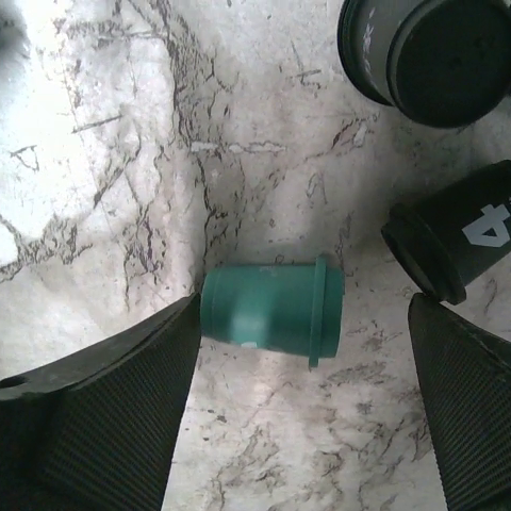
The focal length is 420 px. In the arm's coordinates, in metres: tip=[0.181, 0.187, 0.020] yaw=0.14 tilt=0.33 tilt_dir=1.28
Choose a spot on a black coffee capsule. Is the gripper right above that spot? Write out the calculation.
Black coffee capsule: pixel (439, 59)
Going straight down, the gripper lands at: (296, 308)
Error right in the image ≈ 0.025 m
Error up in the image ≈ 0.084 m
Image right, in the arm's axes = (cos(yaw), sin(yaw)) = (cos(0.14), sin(0.14)) = (0.990, 0.140)
Image up, in the arm's axes = (-sin(yaw), cos(yaw)) = (-0.140, 0.990)
Move = error right × image right + error up × image up = 0.025 × (0.990, 0.140) + 0.084 × (-0.140, 0.990) = (0.013, 0.087) m
Goal = tip + move = (0.181, 0.187) + (0.013, 0.087) = (0.194, 0.274) m
Distance to move = √(0.013² + 0.087²) = 0.088 m
Lined up (within 0.02 m)? 0.088 ≥ 0.02, so no
